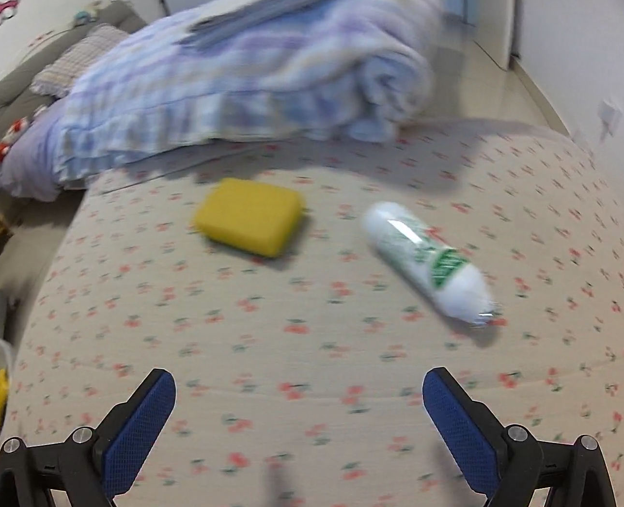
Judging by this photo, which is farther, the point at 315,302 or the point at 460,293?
the point at 315,302

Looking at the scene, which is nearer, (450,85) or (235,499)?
(235,499)

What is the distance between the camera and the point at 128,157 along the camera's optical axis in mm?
355

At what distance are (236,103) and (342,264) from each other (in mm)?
195

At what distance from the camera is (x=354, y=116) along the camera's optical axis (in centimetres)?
26.3

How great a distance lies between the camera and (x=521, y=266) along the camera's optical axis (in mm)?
209

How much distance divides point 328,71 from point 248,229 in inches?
6.10

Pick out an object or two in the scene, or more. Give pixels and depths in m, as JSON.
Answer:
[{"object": "floral table", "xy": [298, 356], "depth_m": 0.196}, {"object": "yellow sponge", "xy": [249, 222], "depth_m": 0.237}]

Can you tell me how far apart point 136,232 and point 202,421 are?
228 mm

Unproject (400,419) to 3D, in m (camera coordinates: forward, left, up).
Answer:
(0.161, -0.057, -0.102)

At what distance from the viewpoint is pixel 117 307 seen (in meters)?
0.243

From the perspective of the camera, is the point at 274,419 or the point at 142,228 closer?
the point at 274,419

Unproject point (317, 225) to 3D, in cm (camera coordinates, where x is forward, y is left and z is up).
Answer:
(26.3, -0.5, 2.5)

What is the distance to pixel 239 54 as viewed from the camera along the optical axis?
0.827ft

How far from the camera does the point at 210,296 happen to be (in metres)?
0.236

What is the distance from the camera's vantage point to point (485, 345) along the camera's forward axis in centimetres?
17.8

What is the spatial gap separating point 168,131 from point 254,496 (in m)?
0.370

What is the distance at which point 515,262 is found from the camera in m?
0.211
